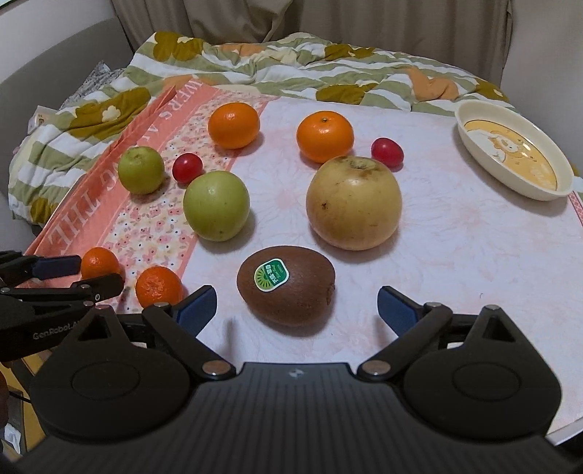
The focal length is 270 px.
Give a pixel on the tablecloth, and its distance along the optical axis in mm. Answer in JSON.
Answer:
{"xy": [456, 255], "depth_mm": 199}

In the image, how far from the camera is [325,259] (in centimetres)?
16.9

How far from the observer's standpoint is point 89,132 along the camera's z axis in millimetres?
688

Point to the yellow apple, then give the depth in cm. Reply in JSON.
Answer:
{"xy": [353, 202], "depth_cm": 17.2}

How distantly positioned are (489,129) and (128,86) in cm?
115.9

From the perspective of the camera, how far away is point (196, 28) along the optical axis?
3.594ft

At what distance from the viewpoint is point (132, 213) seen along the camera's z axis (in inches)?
9.78

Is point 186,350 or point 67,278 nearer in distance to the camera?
point 186,350

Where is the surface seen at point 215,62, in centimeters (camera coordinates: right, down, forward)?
(-29.6, -61.0, 86.5)

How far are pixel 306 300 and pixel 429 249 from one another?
12.0 cm

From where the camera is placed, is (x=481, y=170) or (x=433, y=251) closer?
(x=433, y=251)

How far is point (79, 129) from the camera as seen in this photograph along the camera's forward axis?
66.5 centimetres

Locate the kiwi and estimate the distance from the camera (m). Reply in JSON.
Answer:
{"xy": [286, 290], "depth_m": 0.151}

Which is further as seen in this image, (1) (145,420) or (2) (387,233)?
(2) (387,233)

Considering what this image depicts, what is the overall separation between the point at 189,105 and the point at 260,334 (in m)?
0.377

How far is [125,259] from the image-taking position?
21.4 cm

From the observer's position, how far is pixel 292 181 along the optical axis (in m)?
0.261

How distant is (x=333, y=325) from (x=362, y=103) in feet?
2.007

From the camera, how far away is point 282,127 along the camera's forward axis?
12.63 inches

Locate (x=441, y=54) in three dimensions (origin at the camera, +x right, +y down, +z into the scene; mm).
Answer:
(791, -908, 1092)

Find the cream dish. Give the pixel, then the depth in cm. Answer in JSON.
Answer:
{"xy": [510, 160], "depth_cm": 26.6}
